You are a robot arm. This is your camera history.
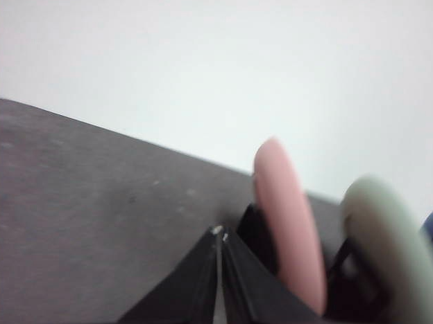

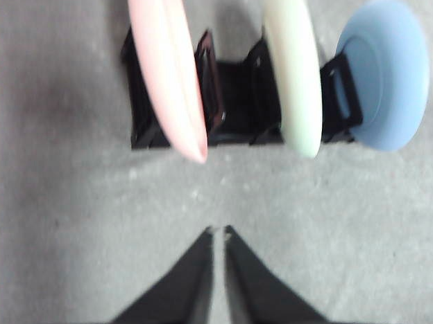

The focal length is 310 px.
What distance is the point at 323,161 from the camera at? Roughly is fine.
about 0.48 meters
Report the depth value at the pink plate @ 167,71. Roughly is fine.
about 0.21 meters
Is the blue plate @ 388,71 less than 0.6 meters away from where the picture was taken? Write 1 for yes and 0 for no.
1
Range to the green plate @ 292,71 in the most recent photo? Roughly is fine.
about 0.29 meters
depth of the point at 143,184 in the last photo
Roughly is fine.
about 0.35 meters
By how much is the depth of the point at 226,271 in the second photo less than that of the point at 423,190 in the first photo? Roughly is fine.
0.75 meters
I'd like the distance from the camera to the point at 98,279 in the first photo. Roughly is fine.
about 0.32 meters
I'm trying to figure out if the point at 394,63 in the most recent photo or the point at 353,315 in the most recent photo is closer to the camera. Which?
the point at 394,63 in the most recent photo
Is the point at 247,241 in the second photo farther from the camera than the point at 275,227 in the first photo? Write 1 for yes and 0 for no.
1
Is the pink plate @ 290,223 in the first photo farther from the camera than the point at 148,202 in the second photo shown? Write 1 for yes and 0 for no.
0
